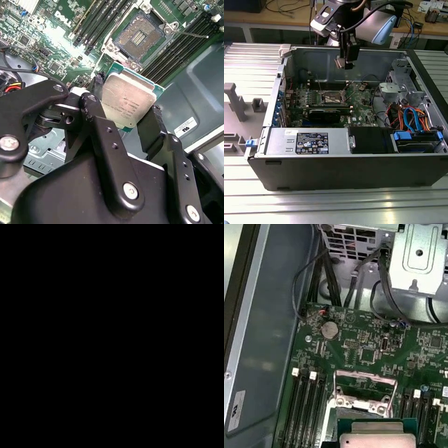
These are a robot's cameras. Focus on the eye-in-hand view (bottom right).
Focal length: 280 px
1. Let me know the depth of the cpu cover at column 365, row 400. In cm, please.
Its depth is about 30.4 centimeters.
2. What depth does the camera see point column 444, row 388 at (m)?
Roughly 0.304 meters.
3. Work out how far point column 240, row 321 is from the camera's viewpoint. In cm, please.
The depth is 18.2 centimeters.
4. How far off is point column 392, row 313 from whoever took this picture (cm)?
I'd say 32.8 centimeters.
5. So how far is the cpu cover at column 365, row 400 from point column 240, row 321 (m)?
Just about 0.174 meters.
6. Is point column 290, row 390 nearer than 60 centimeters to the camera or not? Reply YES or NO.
YES
